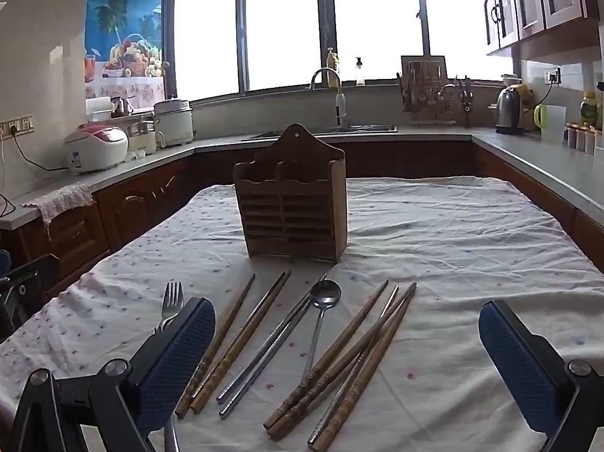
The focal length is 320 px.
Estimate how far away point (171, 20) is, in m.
1.973
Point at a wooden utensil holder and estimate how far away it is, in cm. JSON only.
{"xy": [293, 204], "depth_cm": 42.8}
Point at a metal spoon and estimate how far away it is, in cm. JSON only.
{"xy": [324, 308], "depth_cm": 33.9}
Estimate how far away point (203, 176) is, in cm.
161.1
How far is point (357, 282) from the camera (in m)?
0.390
